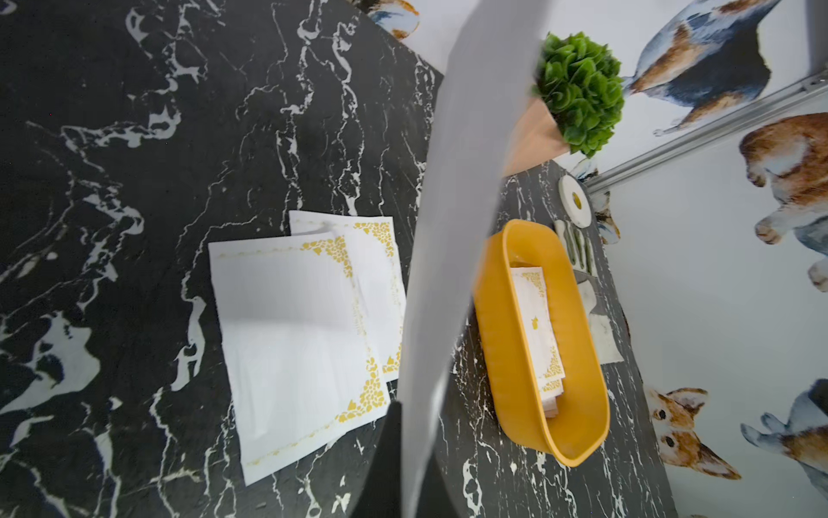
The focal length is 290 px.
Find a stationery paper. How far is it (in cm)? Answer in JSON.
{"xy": [308, 389], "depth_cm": 20.2}
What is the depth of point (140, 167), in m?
0.187
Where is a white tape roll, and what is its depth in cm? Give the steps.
Position in the image: (573, 197)
Edges: (564, 175), (586, 227)
Size in pixels = √((586 - 564)² + (227 - 175)²) = 56 px
Actual size ≈ 11.9 cm
Distance = focal length × actual size / size in pixels = 290 × 11.9 / 56 = 61.6 cm
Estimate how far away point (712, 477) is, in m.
0.539
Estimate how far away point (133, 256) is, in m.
0.173
